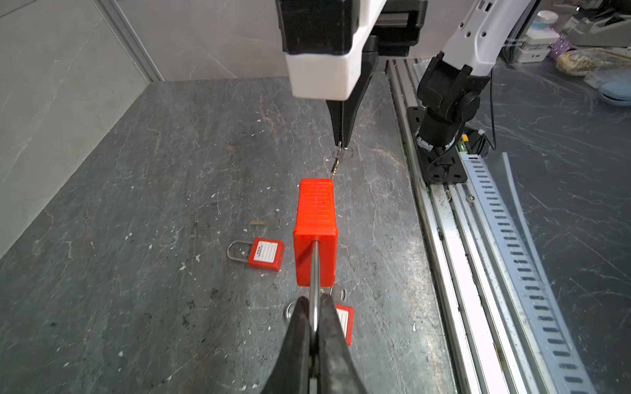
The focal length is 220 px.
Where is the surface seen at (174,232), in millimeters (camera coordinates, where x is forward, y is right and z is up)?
(378, -241, -74)

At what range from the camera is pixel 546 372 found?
24.2 cm

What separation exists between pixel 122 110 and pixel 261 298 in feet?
2.10

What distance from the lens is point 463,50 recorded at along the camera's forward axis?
30.4 cm

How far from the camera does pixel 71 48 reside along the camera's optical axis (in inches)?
19.41

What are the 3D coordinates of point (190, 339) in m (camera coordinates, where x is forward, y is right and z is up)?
(0.288, -0.162, -0.187)

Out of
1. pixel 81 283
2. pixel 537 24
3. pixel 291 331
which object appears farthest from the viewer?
pixel 537 24

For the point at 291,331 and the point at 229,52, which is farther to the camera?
the point at 229,52

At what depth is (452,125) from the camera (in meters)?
0.37

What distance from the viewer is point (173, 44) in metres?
0.65

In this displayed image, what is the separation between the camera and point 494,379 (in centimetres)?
24.5

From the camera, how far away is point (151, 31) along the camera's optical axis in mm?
624

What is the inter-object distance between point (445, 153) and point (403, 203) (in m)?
0.12

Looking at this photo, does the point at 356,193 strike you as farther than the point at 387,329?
Yes

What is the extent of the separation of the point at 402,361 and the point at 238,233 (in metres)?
0.28

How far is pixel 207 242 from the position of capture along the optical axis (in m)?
0.36

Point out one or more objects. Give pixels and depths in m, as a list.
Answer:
- red padlock (315, 231): 0.099 m
- floor (153, 204): 0.416 m

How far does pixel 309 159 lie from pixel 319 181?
32.3cm
